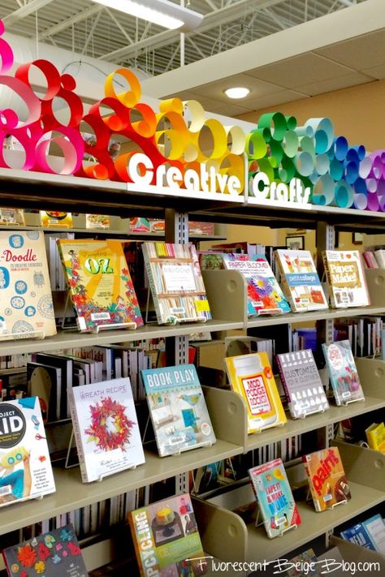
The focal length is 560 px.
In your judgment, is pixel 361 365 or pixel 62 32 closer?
pixel 361 365

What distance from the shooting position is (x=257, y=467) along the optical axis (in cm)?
255

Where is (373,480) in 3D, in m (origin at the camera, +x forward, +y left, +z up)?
(3.04, -0.99, -1.05)

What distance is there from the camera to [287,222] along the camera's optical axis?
326 centimetres

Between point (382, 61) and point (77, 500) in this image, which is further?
point (382, 61)

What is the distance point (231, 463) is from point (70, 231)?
245 cm

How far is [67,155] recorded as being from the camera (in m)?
1.78

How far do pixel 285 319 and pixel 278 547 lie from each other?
3.24 ft

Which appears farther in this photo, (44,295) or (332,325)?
(332,325)

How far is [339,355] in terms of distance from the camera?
3.00m

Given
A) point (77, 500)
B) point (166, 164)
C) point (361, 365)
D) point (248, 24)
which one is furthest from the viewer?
point (248, 24)

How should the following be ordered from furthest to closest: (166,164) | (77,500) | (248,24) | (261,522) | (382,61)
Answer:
1. (248,24)
2. (382,61)
3. (261,522)
4. (166,164)
5. (77,500)

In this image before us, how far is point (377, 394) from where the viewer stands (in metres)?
3.09

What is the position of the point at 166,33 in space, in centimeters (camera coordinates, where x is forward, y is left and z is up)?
(632, 29, 289)

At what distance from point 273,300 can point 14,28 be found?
579cm

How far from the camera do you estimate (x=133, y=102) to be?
1963 mm

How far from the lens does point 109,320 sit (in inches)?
79.4

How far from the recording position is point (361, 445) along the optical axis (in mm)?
3242

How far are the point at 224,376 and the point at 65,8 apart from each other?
17.1 ft

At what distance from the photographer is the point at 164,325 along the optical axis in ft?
7.07

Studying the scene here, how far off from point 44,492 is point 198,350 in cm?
203

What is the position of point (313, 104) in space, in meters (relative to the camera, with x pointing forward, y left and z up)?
(5.77, -1.25, 1.91)

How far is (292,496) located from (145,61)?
22.9 ft
